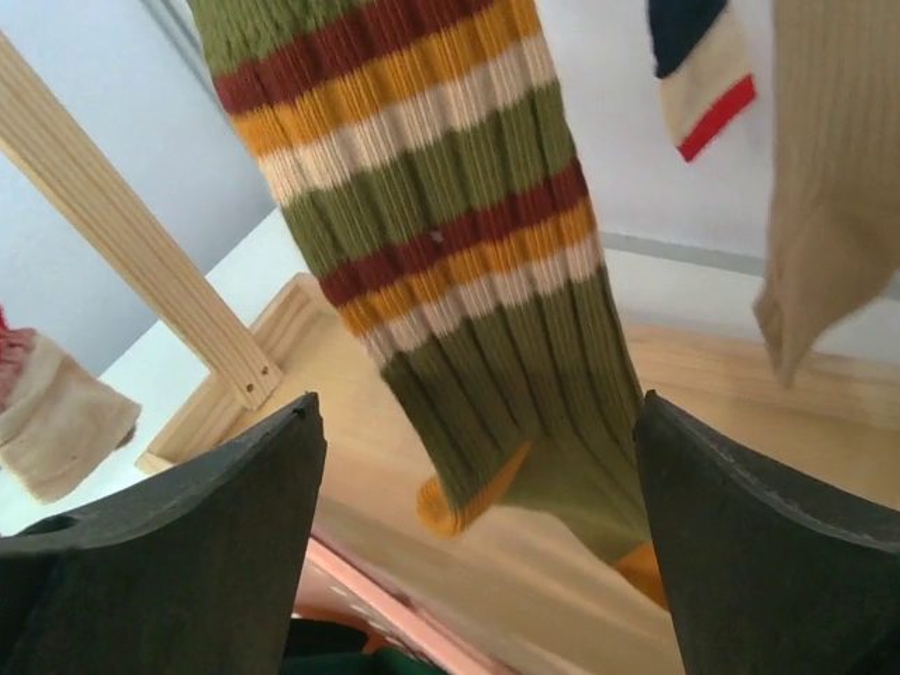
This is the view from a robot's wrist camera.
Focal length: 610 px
Q1. Along the tool's pointing axis, how far past the tip is the sock @ (x=388, y=94)? Answer in a sentence.
A1. The approach depth from the fingertips to the sock @ (x=388, y=94) is about 3.6 cm.

Q2. The sock @ (x=388, y=94): left or right of the hand? Answer in a sentence.
A2. Compared with the jaws, the sock @ (x=388, y=94) is off to the left.

